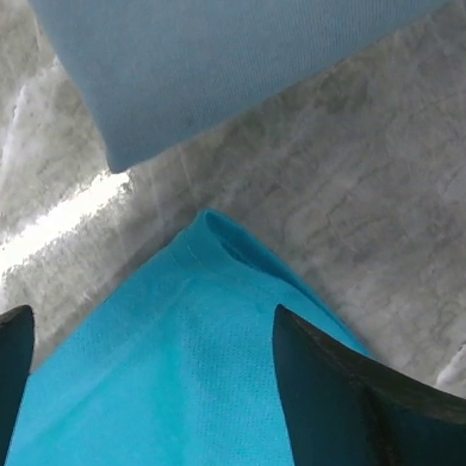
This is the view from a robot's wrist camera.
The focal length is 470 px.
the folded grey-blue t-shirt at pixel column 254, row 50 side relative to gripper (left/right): right
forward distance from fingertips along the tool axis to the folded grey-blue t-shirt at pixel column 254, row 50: 0.02 m
